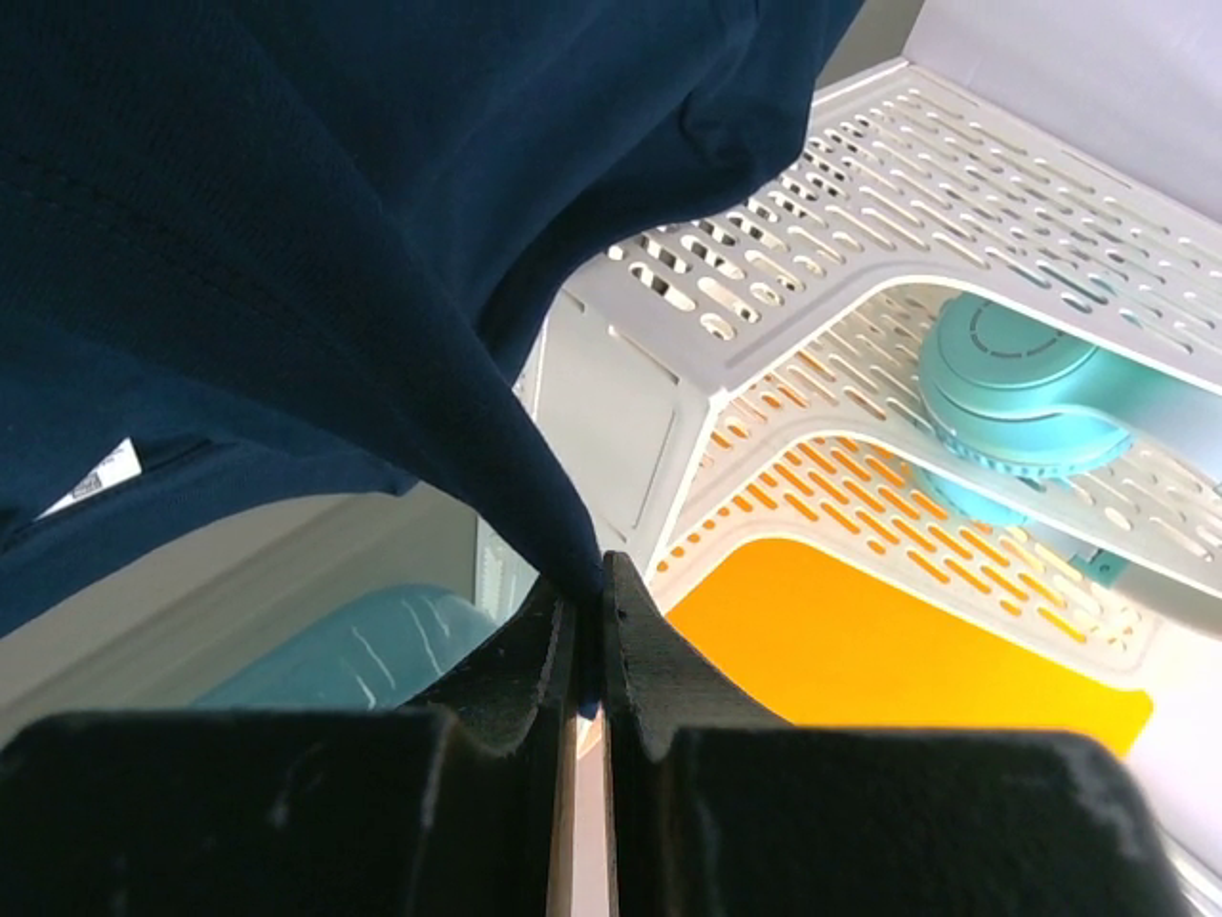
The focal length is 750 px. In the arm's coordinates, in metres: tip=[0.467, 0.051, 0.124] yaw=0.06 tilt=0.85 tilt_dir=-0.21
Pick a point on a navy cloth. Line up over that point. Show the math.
Navy cloth: at (554, 514)
Spot straight below the gripper: (295, 305)
Error right in the picture ≈ -0.004 m
Error up in the picture ≈ 0.021 m (measured parallel to the ground, though from here the point appears below the landing spot)
Picture right, in the arm's axes = (cos(yaw), sin(yaw)) = (cos(0.06), sin(0.06)) = (0.998, 0.060)
Picture up, in the arm's axes = (-sin(yaw), cos(yaw)) = (-0.060, 0.998)
Move = error right × picture right + error up × picture up = -0.004 × (0.998, 0.060) + 0.021 × (-0.060, 0.998) = (-0.005, 0.021) m
New position = tip + move = (0.467, 0.051) + (-0.005, 0.021) = (0.462, 0.072) m
Distance to move = √((-0.005)² + 0.021²) = 0.022 m
Lined up already (within 0.02 m)? 0.022 ≥ 0.02, so no
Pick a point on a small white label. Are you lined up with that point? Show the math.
Small white label: at (90, 478)
Spot straight below the gripper: (295, 305)
Error right in the picture ≈ -0.060 m
Error up in the picture ≈ -0.012 m
Picture right, in the arm's axes = (cos(yaw), sin(yaw)) = (cos(0.06), sin(0.06)) = (0.998, 0.060)
Picture up, in the arm's axes = (-sin(yaw), cos(yaw)) = (-0.060, 0.998)
Move = error right × picture right + error up × picture up = -0.060 × (0.998, 0.060) + (-0.012) × (-0.060, 0.998) = (-0.059, -0.016) m
New position = tip + move = (0.467, 0.051) + (-0.059, -0.016) = (0.408, 0.035) m
Distance to move = √((-0.059)² + (-0.016)²) = 0.061 m
Lined up (within 0.02 m)? 0.061 ≥ 0.02, so no
